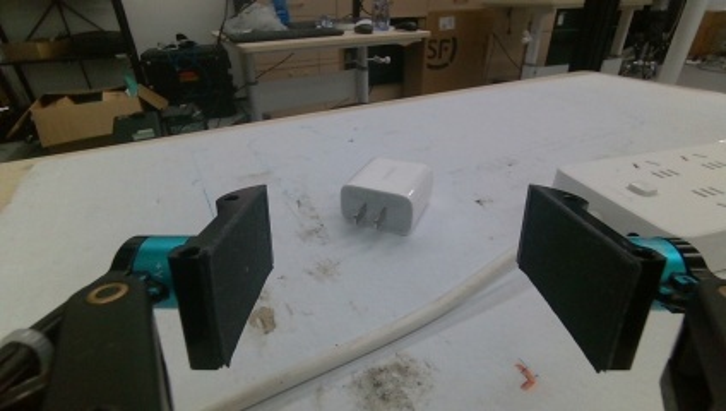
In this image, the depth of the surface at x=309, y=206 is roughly 25.7cm.
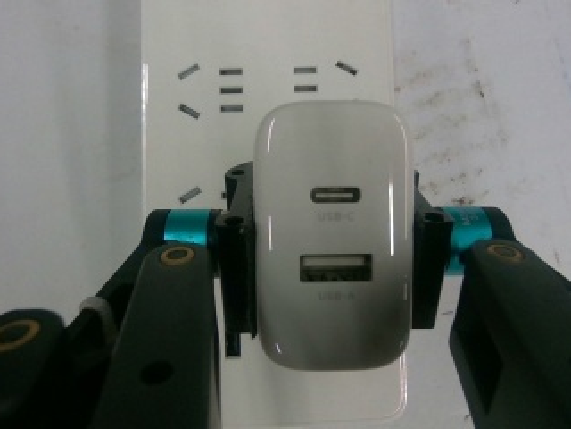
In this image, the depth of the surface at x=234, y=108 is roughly 13.1cm.
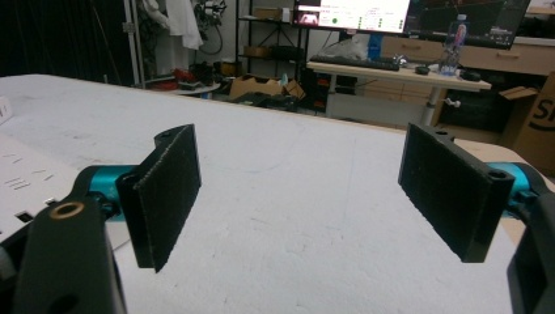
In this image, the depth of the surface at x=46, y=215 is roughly 6.3cm.
